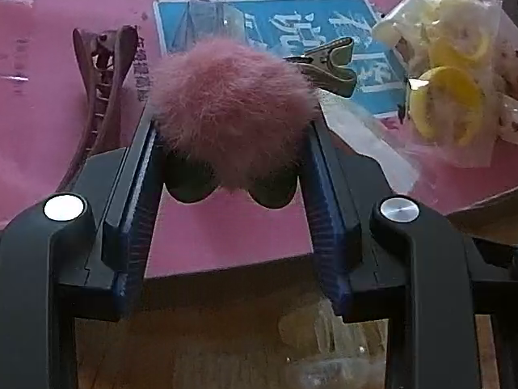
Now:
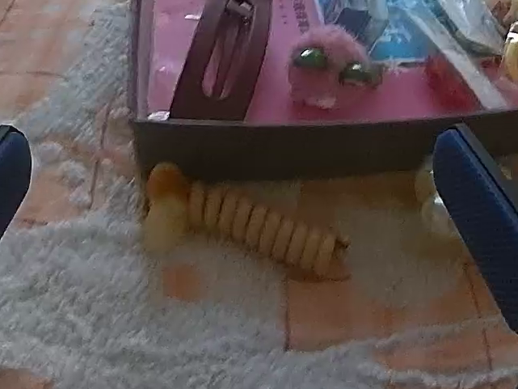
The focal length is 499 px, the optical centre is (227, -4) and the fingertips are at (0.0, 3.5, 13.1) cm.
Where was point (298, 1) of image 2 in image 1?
[138, 47]
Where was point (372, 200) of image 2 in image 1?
[225, 343]
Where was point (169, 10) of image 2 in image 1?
out of view
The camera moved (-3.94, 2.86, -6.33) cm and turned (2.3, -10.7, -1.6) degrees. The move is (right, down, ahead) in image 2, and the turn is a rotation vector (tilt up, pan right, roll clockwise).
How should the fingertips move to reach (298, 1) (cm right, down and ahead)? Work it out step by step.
In image 1: (138, 47)
Lens distortion: small
With the camera's turn undone = (138, 47) rotated by (-2.3, 10.7, 1.6) degrees = (230, 65)
Shift in x = 230 - 298 = -68 px
Pixels from centre = 230 - 227 = 3 px
Depth = (focal length * move right - pixels from centre * move ahead) / shift = (499 * (-3.94) - 3 * (-6.33)) / (-68) = (-1966.06 - (-18.99)) / (-68) = -1947.07 / (-68) = 28.6 cm
Right of the camera = (x - centre x) * depth / focal length = (298 - 227) * 28.6 / 499 = 4.1 cm
Down from the camera = (y - centre y) * depth / focal length = (1 - (-4)) * 28.6 / 499 = 0.3 cm
Offset = (right, down, depth) - fingertips = (4.1, 0.3, 28.6) - (0.0, 3.5, 13.1) = (4.1, -3.2, 15.5) cm
Is that point where the fingertips would close? no
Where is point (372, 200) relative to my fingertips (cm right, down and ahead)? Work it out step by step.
In image 1: (225, 343)
Lens distortion: too large to triangulate
Depth ≈ 18.6 cm
Right of the camera ≈ 5.9 cm
Down from the camera ≈ 8.4 cm
Offset = (right, down, depth) - fingertips = (5.9, 8.4, 18.6) - (0.0, 3.5, 13.1) = (5.9, 4.9, 5.5) cm
Is that point where the fingertips would close? no
